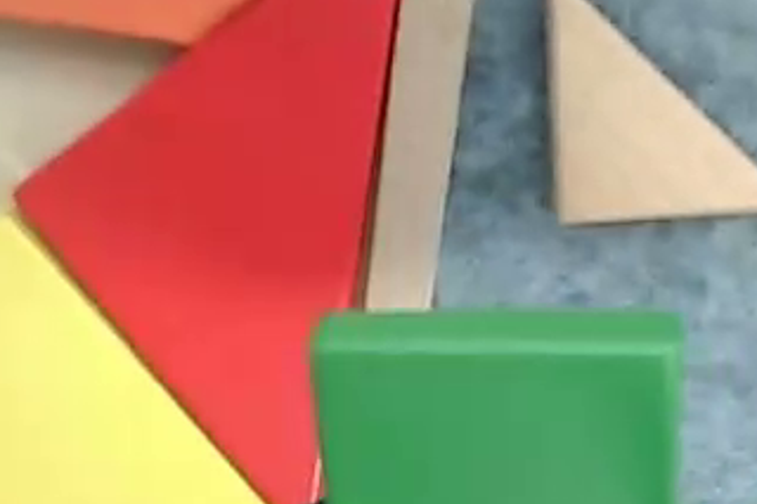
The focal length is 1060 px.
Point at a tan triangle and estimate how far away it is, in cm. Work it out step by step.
Location: (635, 133)
Opposite edges: (555, 207), (673, 84)
Size in the image = √((673 − 555)² + (207 − 84)²) = 170 px
Real size ≈ 2.3 cm
Depth = focal length × real size / size in the image = 1060 × 2.3 / 170 = 14.3 cm
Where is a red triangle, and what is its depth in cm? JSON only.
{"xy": [247, 230], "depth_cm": 15.0}
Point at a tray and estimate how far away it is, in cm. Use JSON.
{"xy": [438, 88], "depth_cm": 14.5}
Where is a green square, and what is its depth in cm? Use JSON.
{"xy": [497, 453], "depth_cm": 10.4}
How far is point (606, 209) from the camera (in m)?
0.15
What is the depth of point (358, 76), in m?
0.14
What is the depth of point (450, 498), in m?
0.11
